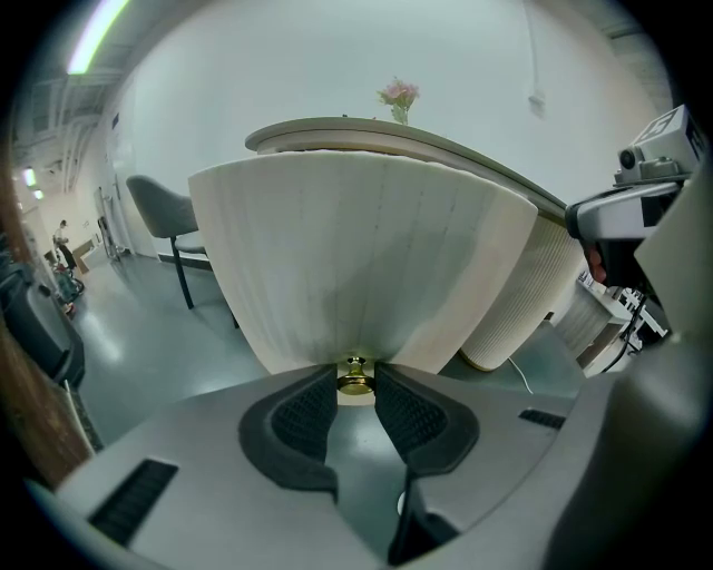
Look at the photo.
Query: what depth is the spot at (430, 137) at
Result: Approximately 17.0 cm.
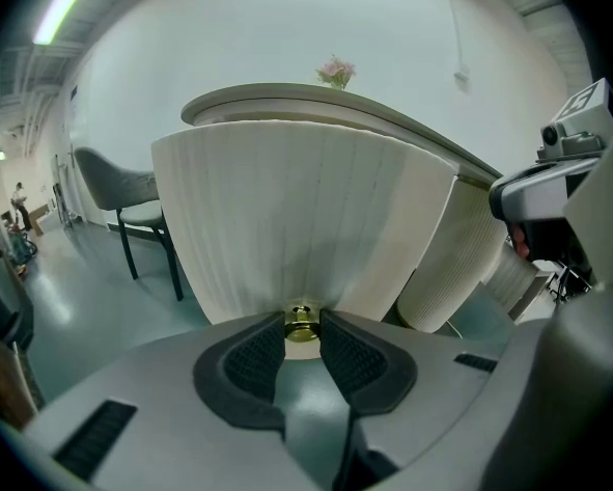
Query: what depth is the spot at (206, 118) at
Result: Approximately 16.8 cm.
